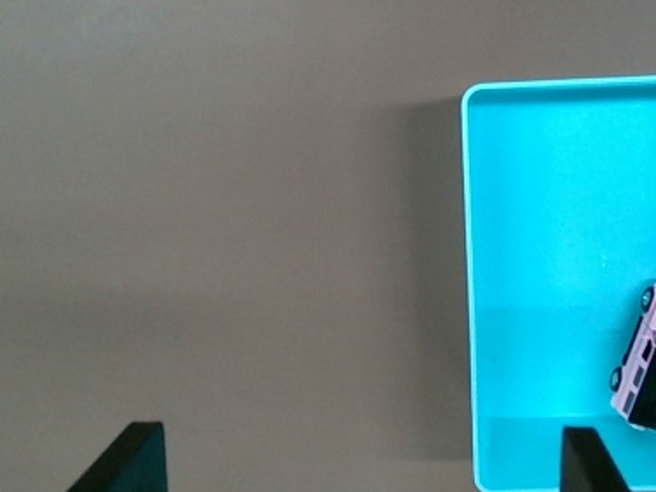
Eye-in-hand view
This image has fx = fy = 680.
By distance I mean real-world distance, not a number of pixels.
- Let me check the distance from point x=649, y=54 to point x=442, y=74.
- Estimated: 0.171 m.
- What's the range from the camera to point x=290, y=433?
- The camera is 0.658 m from point x=290, y=433.
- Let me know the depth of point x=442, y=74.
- The camera is 0.545 m from point x=442, y=74.
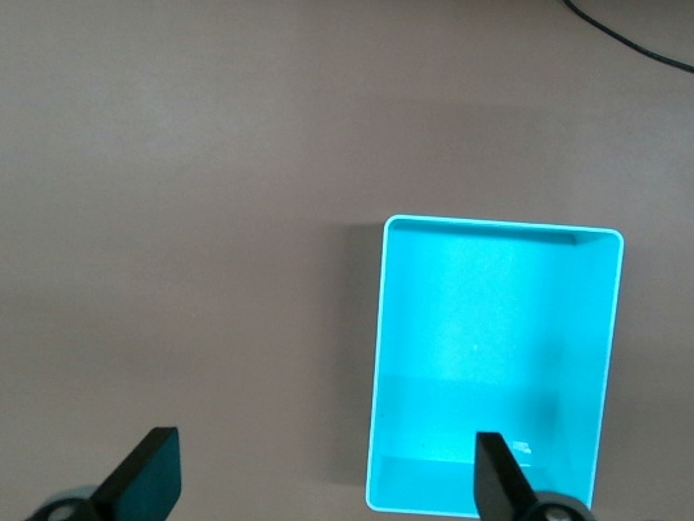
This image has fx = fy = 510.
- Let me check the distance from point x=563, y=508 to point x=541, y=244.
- Estimated: 0.523 m.
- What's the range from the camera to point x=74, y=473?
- The camera is 0.672 m from point x=74, y=473.
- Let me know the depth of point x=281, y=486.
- The camera is 0.653 m from point x=281, y=486.
